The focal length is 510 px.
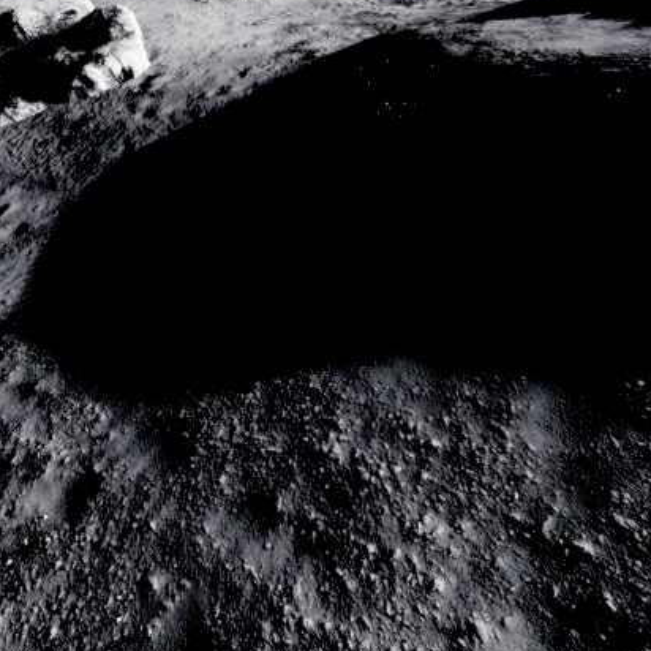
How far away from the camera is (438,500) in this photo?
404 centimetres

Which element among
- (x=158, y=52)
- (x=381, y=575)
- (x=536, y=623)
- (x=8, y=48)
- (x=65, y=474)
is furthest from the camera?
(x=8, y=48)

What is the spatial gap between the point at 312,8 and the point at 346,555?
37781 mm

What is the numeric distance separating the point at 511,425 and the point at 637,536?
1.21 metres

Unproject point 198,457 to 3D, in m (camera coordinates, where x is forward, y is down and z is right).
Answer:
(4.82, 1.34, -1.28)

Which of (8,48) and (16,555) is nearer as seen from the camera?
(16,555)

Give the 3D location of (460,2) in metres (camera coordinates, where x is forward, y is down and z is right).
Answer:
(30.66, -17.24, 7.10)

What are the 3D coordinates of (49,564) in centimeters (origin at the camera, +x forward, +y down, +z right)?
(408, 215, -247)

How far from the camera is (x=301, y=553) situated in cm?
380

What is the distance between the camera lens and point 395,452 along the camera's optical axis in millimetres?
4444

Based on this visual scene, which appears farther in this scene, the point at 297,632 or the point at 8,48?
the point at 8,48

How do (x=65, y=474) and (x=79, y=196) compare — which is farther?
(x=79, y=196)

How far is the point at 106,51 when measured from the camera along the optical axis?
21.1 m

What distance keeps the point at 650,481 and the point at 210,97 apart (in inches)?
690

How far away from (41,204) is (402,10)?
25777 millimetres

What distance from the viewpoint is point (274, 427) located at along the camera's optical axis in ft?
16.2

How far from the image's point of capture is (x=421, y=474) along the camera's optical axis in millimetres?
4238

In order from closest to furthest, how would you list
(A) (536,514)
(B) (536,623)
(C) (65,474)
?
1. (B) (536,623)
2. (A) (536,514)
3. (C) (65,474)

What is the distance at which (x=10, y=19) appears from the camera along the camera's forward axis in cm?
2886

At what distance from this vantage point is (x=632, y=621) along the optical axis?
3.22 metres

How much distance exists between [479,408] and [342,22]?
90.0 feet

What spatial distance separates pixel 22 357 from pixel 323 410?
482cm

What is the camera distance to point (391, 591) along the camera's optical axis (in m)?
3.51
